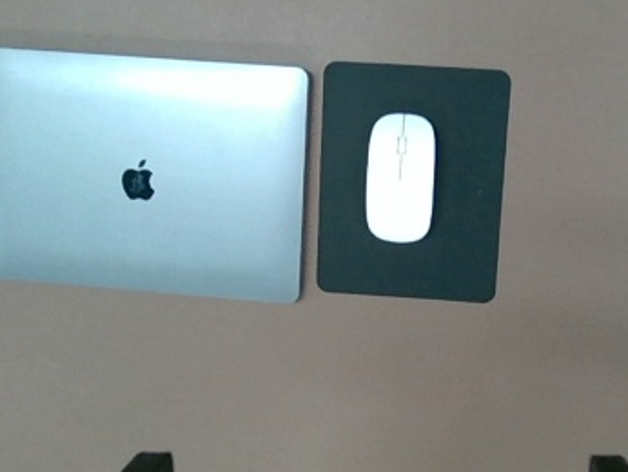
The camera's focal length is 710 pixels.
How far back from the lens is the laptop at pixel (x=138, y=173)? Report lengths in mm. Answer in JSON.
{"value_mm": 663}

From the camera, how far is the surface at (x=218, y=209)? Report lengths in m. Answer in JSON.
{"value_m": 0.653}

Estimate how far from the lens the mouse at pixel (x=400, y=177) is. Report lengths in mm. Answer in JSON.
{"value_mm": 617}

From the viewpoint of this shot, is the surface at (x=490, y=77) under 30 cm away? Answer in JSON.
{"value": false}

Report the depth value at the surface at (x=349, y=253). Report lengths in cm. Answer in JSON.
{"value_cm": 64.5}

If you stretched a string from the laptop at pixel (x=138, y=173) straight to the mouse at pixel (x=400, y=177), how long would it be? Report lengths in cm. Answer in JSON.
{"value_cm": 23.6}

